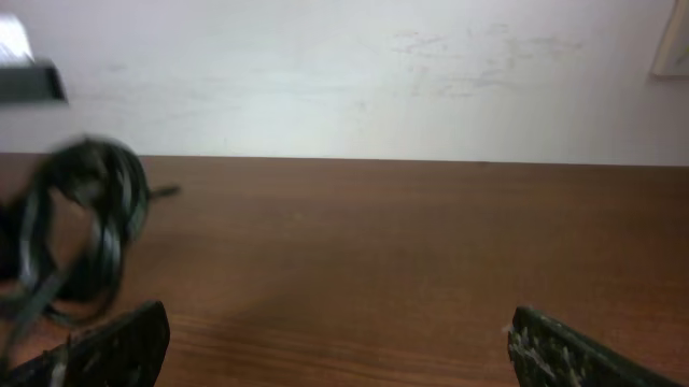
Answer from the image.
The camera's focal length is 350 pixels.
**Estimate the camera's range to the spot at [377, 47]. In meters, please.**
0.547m

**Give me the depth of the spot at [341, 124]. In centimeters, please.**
61.6cm

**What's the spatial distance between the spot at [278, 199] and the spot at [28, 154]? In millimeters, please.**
642mm

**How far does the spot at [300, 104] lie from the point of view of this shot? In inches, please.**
24.1in

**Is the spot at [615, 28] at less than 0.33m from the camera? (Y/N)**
N

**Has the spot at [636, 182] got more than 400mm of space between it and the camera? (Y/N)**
Y

